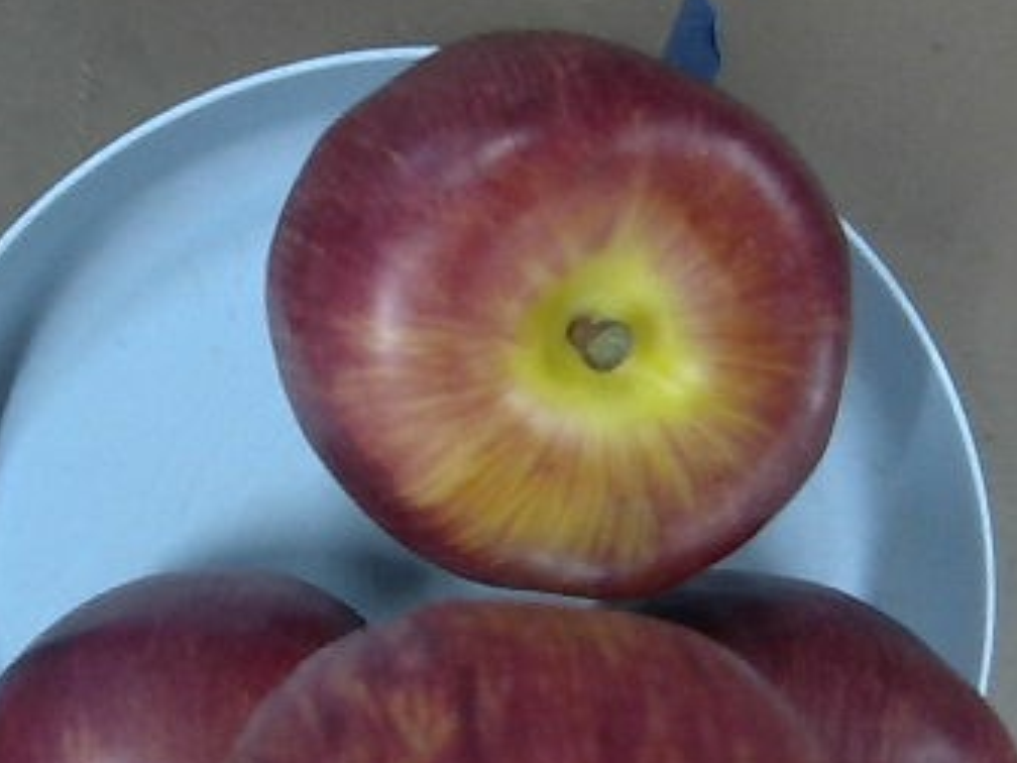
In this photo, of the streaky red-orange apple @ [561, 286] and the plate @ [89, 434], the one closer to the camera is the streaky red-orange apple.
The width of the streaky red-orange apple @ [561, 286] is seven centimetres.
